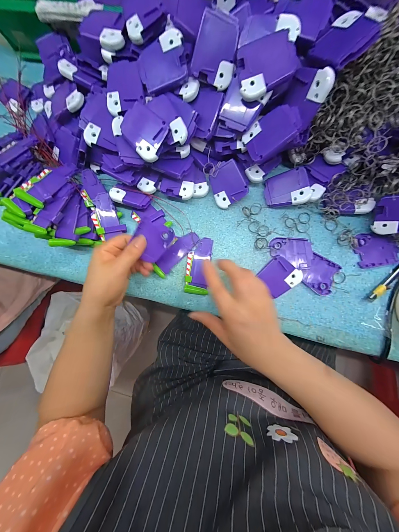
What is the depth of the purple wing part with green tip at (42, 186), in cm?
29.3
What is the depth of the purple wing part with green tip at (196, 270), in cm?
30.7
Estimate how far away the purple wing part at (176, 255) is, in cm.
31.3
